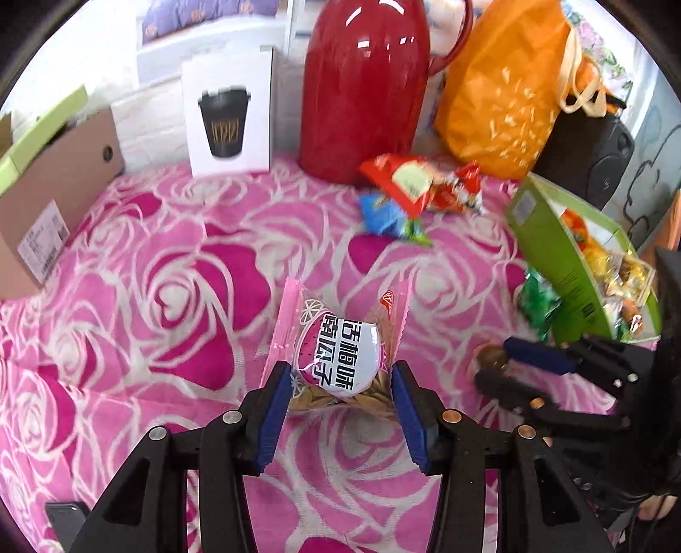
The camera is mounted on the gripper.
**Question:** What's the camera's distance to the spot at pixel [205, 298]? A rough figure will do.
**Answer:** About 6 in from the camera.

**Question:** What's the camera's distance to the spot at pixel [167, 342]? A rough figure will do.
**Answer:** About 6 in from the camera.

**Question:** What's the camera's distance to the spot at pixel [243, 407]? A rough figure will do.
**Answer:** About 3 in from the camera.

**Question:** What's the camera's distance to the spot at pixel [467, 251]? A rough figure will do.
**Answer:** About 9 in from the camera.

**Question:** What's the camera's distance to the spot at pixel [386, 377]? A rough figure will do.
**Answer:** About 4 in from the camera.

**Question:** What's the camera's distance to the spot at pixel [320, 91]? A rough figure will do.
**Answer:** About 8 in from the camera.

